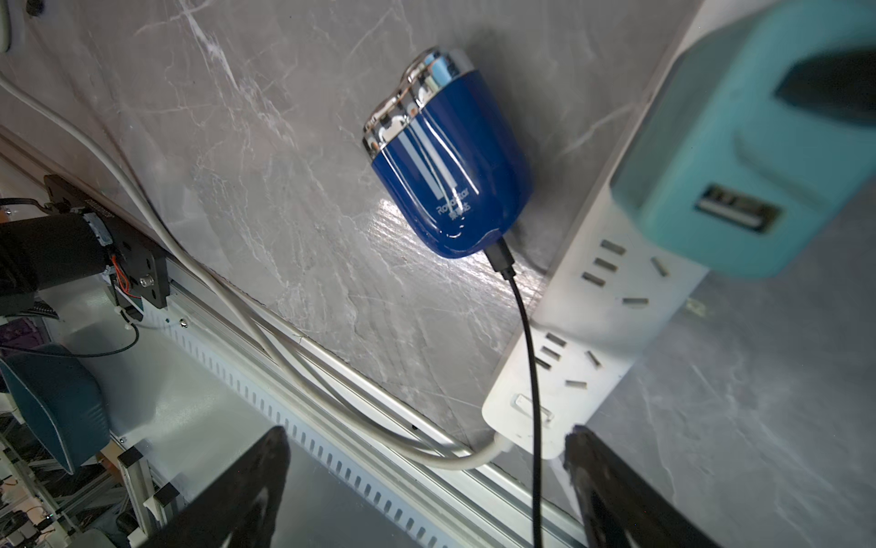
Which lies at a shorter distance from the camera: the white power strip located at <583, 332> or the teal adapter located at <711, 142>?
the teal adapter

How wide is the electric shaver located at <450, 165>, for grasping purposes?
52 millimetres

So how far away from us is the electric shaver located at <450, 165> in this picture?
114 millimetres

